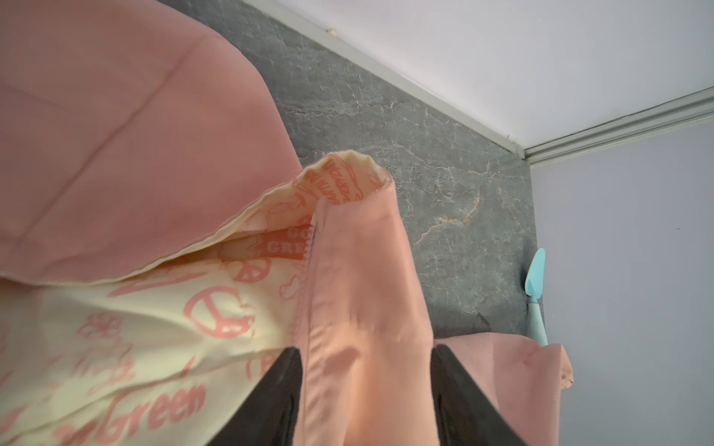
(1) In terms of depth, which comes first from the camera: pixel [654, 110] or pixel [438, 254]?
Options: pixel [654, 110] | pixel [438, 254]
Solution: pixel [438, 254]
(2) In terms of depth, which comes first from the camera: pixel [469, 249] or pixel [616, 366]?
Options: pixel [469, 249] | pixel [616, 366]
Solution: pixel [469, 249]
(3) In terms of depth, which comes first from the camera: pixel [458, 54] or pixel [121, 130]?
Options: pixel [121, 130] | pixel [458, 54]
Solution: pixel [121, 130]
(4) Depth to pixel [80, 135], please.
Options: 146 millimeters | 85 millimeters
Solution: 146 millimeters
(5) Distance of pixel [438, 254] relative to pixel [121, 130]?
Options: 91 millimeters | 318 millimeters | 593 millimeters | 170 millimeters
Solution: 318 millimeters
